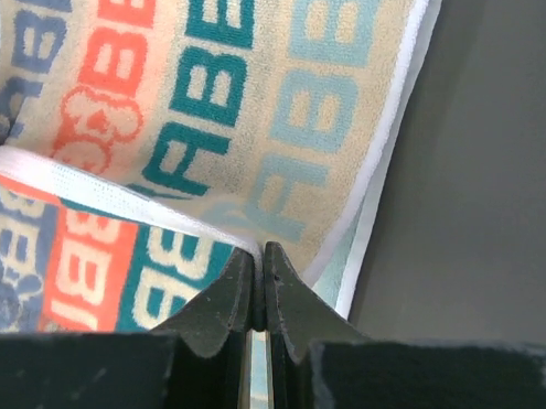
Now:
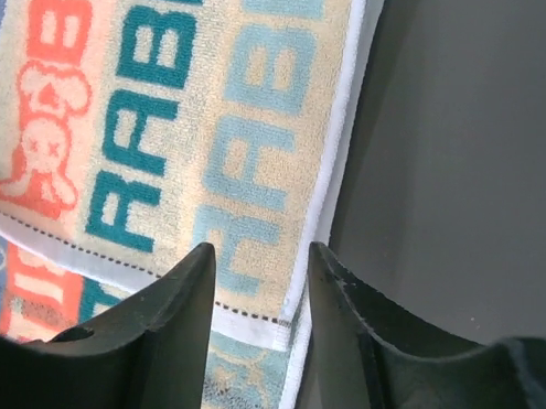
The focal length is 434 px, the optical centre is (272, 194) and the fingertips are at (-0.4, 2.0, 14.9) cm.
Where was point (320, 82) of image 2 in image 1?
[361, 124]
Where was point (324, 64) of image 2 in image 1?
[366, 109]
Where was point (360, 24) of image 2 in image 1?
[405, 73]
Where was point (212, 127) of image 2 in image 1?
[257, 163]
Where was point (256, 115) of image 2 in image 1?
[295, 153]
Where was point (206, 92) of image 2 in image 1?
[254, 131]
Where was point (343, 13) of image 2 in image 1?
[388, 62]
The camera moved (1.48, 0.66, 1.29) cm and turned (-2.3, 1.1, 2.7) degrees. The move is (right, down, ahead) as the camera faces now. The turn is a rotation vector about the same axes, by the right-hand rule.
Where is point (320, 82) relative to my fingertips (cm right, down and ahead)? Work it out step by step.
Match in image 1: (361, 124)
Lens distortion: small
With the camera's turn undone = (361, 124) rotated by (2.3, -1.1, -2.7) degrees = (349, 102)
Parallax in x = 349 − 320 = 29 px
Pixels from centre = 349 − 272 = 77 px
Depth = (focal length × move right − pixels from centre × move ahead) / parallax = (434 × 1.48 − 77 × 1.29) / 29 = (642.32 − 99.33) / 29 = 542.99 / 29 = 18.7 cm
Right of the camera = (x − centre x) × depth / focal length = (320 − 272) × 18.7 / 434 = 2.1 cm
Down from the camera = (y − centre y) × depth / focal length = (82 − 194) × 18.7 / 434 = -4.8 cm
From the fingertips = (right, down, depth) − fingertips = (2.1, -4.8, 18.7) − (-0.4, 2.0, 14.9) = (2.5, -6.8, 3.8) cm
Between the fingers? no
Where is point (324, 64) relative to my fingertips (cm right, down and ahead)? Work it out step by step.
Match in image 1: (366, 109)
Lens distortion: small
With the camera's turn undone = (366, 109) rotated by (2.3, -1.1, -2.7) degrees = (354, 87)
Parallax in x = 354 − 324 = 30 px
Pixels from centre = 354 − 272 = 82 px
Depth = (focal length × move right − pixels from centre × move ahead) / parallax = (434 × 1.48 − 82 × 1.29) / 30 = (642.32 − 105.78) / 30 = 536.54 / 30 = 17.9 cm
Right of the camera = (x − centre x) × depth / focal length = (324 − 272) × 17.9 / 434 = 2.1 cm
Down from the camera = (y − centre y) × depth / focal length = (64 − 194) × 17.9 / 434 = -5.4 cm
From the fingertips = (right, down, depth) − fingertips = (2.1, -5.4, 17.9) − (-0.4, 2.0, 14.9) = (2.5, -7.4, 3.0) cm
Between the fingers? no
